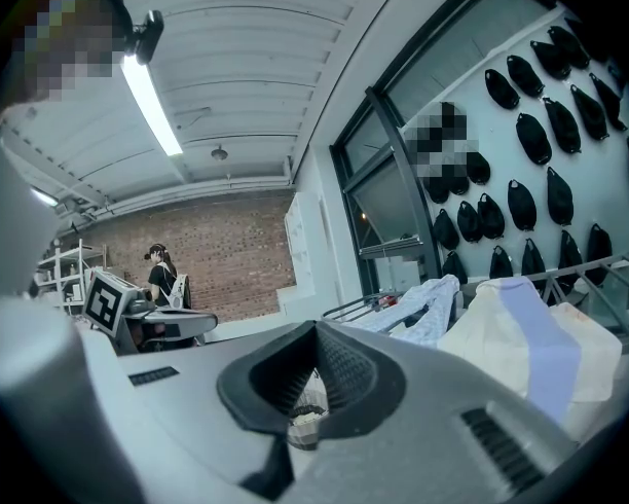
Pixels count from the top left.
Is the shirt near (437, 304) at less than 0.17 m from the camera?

No.

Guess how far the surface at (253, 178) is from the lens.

2209 mm.

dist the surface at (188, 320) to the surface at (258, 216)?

2677 mm.

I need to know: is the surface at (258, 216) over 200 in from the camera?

No.

